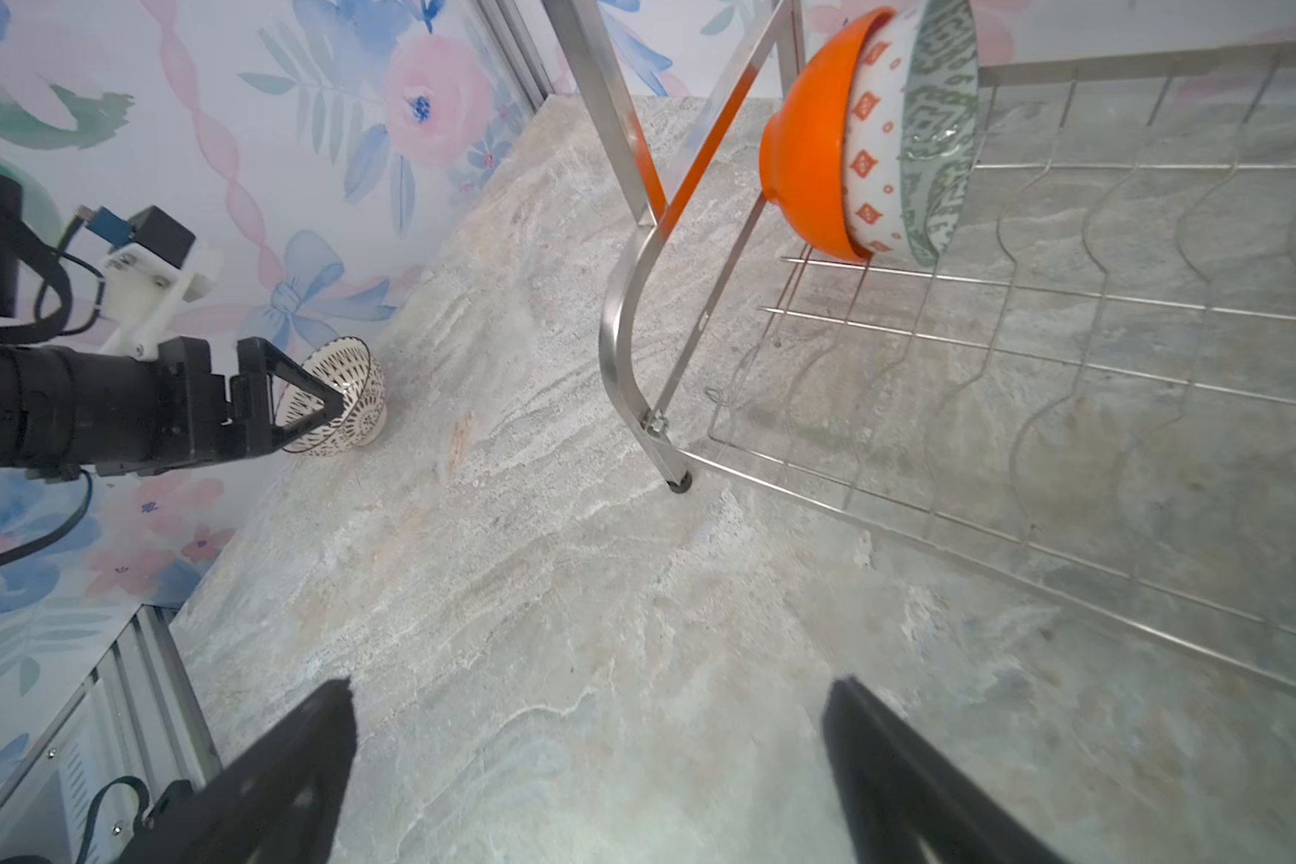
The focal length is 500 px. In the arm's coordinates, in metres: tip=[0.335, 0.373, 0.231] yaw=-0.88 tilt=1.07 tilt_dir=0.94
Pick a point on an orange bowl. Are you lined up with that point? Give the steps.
Orange bowl: at (803, 140)
Where the gripper would land if lowered straight down: (750, 732)
Offset right in the picture ≈ 0.085 m
Offset up in the picture ≈ 0.233 m
Picture right, in the arm's axes = (cos(yaw), sin(yaw)) = (cos(-0.88), sin(-0.88)) = (0.637, -0.771)
Picture up, in the arm's axes = (-sin(yaw), cos(yaw)) = (0.771, 0.637)
Move = offset right × picture right + offset up × picture up = 0.085 × (0.637, -0.771) + 0.233 × (0.771, 0.637) = (0.234, 0.083) m
Target = tip + move = (0.335, 0.373) + (0.234, 0.083) = (0.569, 0.456) m
Length of the move = √(0.234² + 0.083²) = 0.248 m
Lined up (within 0.02 m)? 0.248 ≥ 0.02, so no
